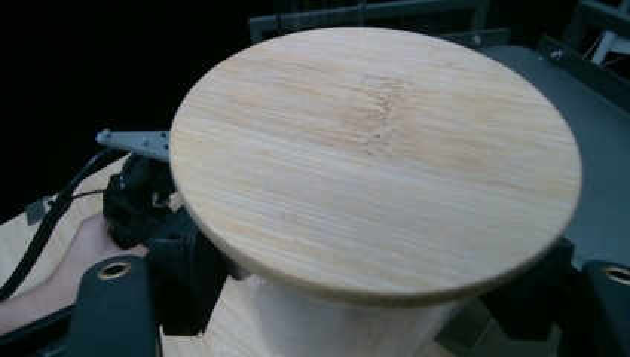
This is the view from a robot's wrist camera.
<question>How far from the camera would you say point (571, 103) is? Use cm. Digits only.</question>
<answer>26</answer>
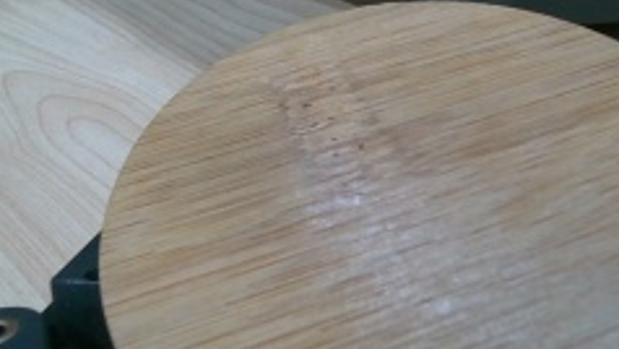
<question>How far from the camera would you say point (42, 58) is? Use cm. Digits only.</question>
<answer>25</answer>
